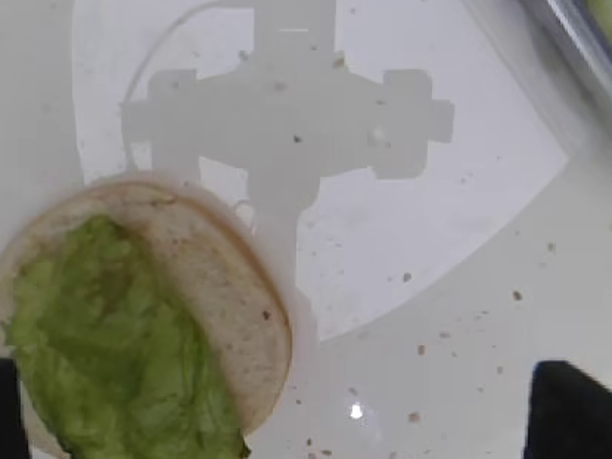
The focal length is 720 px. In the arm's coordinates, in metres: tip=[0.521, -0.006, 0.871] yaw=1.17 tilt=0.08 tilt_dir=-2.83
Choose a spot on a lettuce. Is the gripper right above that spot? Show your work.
Lettuce: pixel (120, 371)
Spot straight below the gripper: (291, 228)
Error right in the picture ≈ -0.046 m
Error up in the picture ≈ -0.033 m
Picture right, in the arm's axes = (cos(yaw), sin(yaw)) = (cos(1.17), sin(1.17)) = (0.390, 0.921)
Picture up, in the arm's axes = (-sin(yaw), cos(yaw)) = (-0.921, 0.390)
Move = error right × picture right + error up × picture up = -0.046 × (0.390, 0.921) + (-0.033) × (-0.921, 0.390) = (0.012, -0.055) m
Goal = tip + move = (0.521, -0.006) + (0.012, -0.055) = (0.533, -0.061) m
Length of the move = √(0.012² + (-0.055)²) = 0.056 m
Lined up (within 0.02 m)? 0.056 ≥ 0.02, so no
